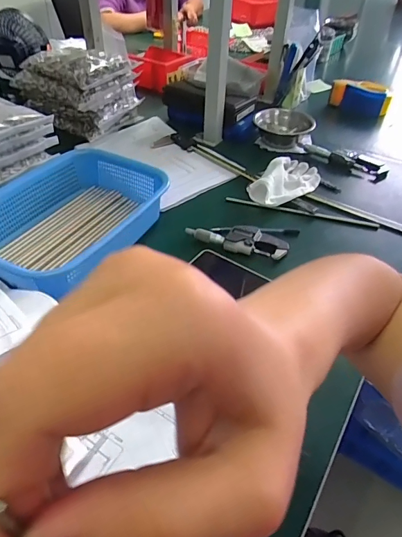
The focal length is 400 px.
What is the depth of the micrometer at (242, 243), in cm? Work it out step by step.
Opposite edges: (186, 233), (288, 242)
True span ≈ 15.9 cm
Span in pixels = √((288 − 186)² + (242 − 233)²) = 102 px
Depth = focal length × true span ÷ span in pixels = 400 × 15.9 ÷ 102 = 62.4 cm
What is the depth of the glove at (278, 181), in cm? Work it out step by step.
Opposite edges: (248, 195), (316, 168)
True span ≈ 13.6 cm
Span in pixels = √((316 − 248)² + (195 − 168)²) = 73 px
Depth = focal length × true span ÷ span in pixels = 400 × 13.6 ÷ 73 = 74.5 cm
